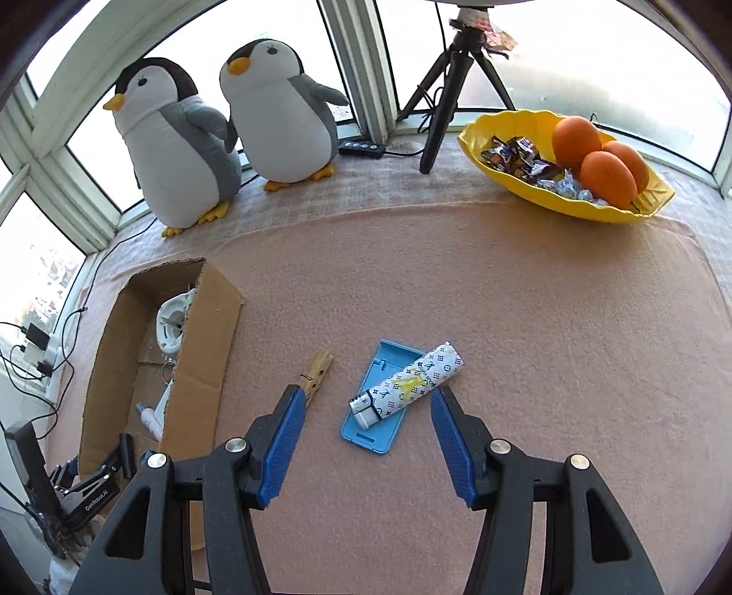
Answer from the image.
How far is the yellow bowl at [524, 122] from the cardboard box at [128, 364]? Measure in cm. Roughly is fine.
60 cm
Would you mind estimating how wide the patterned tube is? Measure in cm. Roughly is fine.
2 cm
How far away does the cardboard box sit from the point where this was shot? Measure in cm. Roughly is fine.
25 cm
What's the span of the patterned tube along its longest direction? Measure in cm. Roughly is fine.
8 cm
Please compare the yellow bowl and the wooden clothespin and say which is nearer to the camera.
The wooden clothespin
